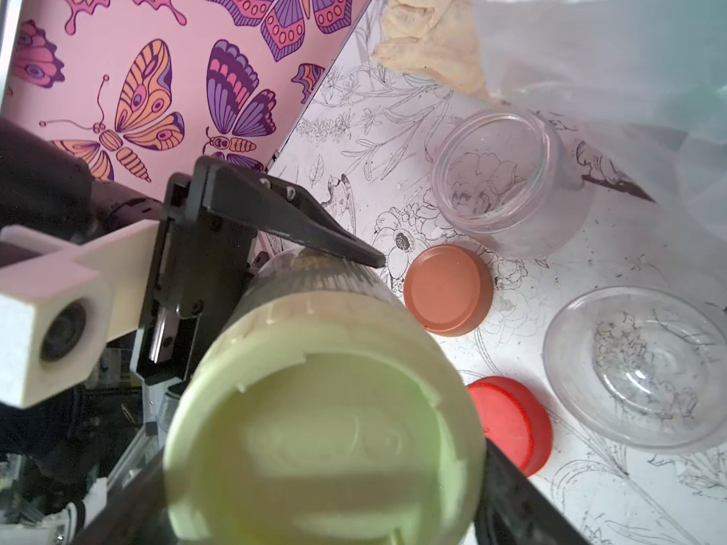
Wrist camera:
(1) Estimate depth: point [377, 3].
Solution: It's roughly 50 centimetres from the lens.
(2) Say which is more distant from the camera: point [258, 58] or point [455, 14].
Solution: Probably point [258, 58].
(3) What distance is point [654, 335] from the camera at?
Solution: About 25 centimetres from the camera.
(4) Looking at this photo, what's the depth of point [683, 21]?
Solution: Roughly 8 centimetres.
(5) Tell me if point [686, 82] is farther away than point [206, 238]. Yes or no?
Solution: no
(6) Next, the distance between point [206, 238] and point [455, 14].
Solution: Somewhere around 40 centimetres.
